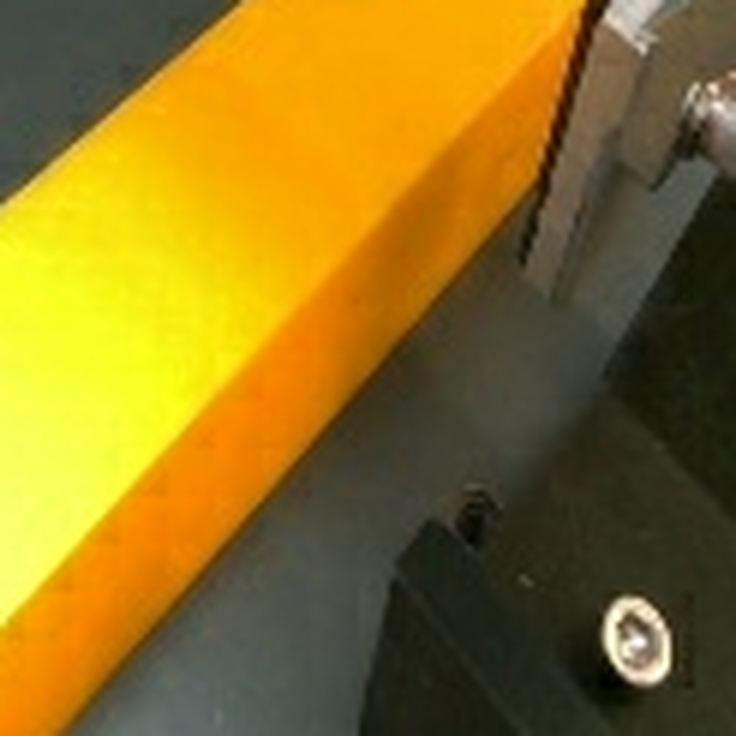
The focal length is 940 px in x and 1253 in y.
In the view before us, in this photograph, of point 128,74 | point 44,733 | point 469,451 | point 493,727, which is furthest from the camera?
point 128,74

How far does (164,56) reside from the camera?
7.31 inches

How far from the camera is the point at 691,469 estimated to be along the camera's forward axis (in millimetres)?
153

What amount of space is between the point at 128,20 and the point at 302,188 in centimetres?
7.9

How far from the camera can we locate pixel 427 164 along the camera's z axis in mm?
134

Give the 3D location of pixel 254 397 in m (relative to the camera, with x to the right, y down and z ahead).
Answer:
(-0.015, 0.003, 0.127)

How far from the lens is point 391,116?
0.137m

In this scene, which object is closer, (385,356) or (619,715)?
(619,715)

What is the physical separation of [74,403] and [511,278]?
87mm

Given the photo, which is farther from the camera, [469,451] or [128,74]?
[128,74]

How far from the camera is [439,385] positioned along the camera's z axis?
16.3cm

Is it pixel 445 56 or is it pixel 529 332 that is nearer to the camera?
pixel 445 56

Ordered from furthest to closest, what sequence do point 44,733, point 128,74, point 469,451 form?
point 128,74 → point 469,451 → point 44,733

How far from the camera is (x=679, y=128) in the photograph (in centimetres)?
11.4

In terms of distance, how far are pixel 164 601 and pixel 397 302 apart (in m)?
0.050

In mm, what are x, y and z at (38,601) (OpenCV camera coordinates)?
(-38, 20, 108)

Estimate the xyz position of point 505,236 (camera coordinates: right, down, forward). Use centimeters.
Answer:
(2.5, -1.9, 17.7)

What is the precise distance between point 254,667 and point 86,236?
0.054m

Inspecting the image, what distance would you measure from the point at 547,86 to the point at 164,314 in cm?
7.4

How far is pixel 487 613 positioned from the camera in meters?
0.098

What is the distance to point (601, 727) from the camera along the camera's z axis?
9.5 cm

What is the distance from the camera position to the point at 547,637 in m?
0.142

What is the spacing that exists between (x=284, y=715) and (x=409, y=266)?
54 millimetres
